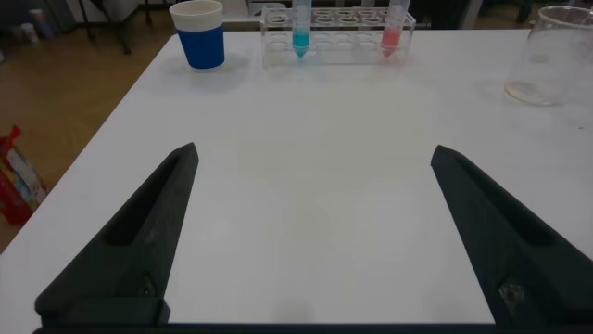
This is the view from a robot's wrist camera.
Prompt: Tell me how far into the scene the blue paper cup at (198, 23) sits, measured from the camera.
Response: Approx. 426mm

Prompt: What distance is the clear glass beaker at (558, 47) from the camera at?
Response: Approx. 358mm

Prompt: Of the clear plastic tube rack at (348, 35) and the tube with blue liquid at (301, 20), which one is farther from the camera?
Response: The clear plastic tube rack

